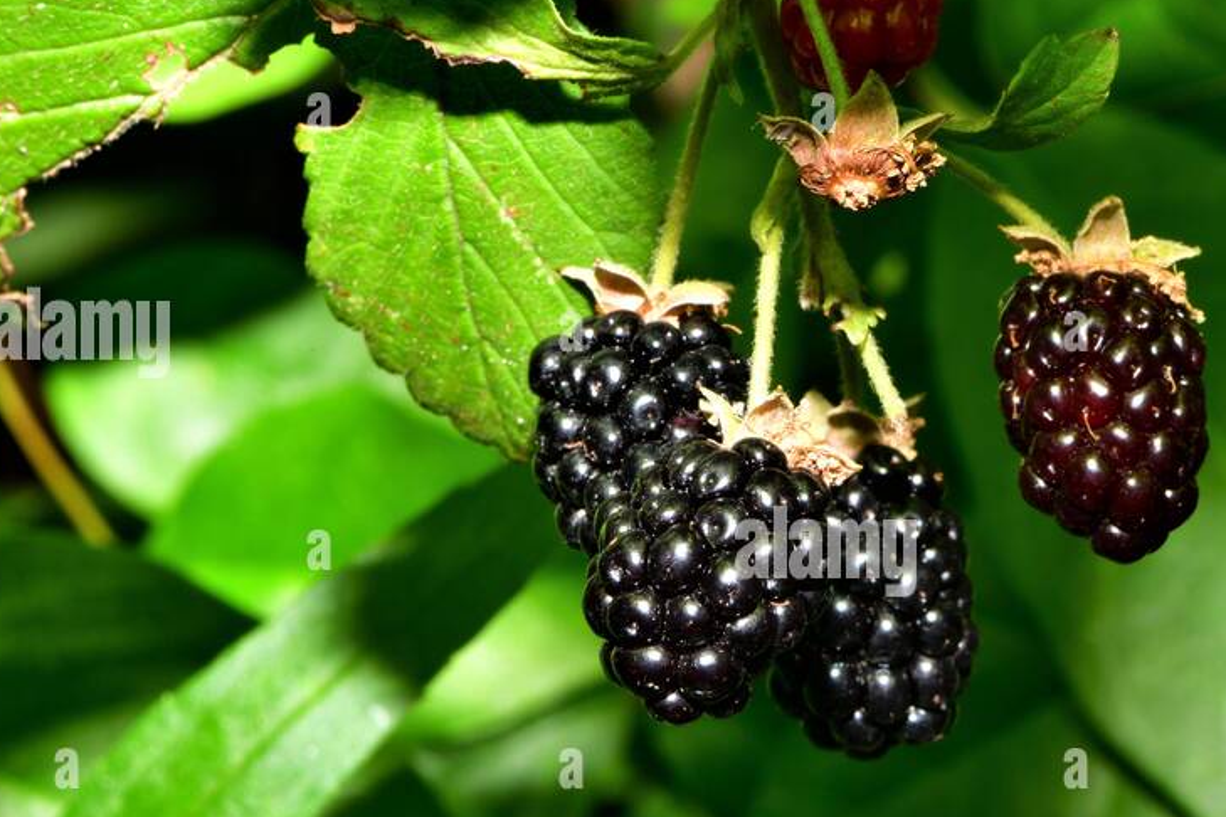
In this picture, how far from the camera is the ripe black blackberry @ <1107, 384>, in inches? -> 6.7
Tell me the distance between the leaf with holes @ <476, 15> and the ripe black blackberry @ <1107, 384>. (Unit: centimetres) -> 4.2
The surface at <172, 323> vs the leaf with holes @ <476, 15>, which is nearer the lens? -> leaf with holes @ <476, 15>
